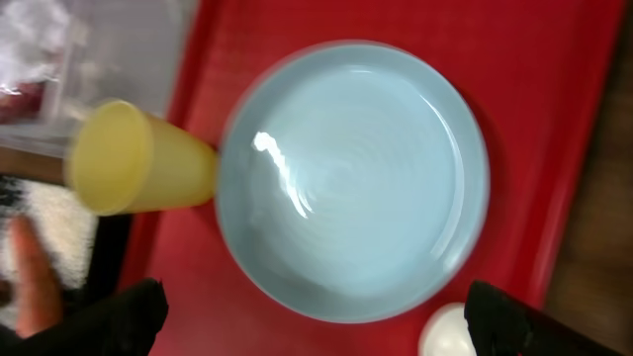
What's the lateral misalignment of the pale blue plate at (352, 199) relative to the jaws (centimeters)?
right: 3
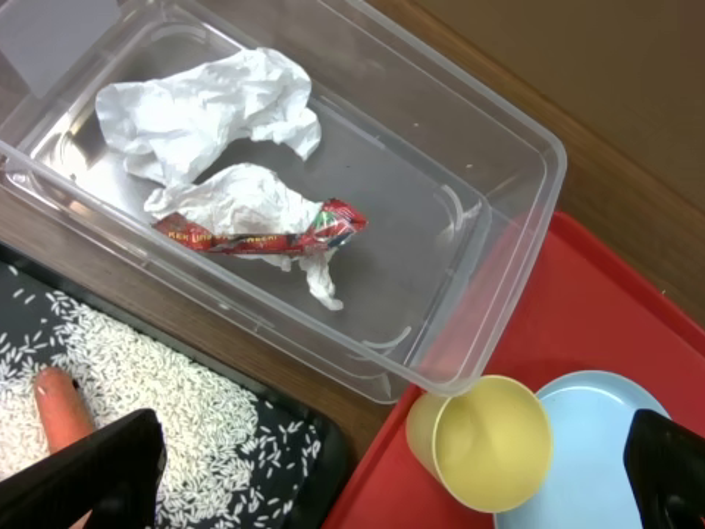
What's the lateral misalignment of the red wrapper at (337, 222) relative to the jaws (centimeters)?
left: 4
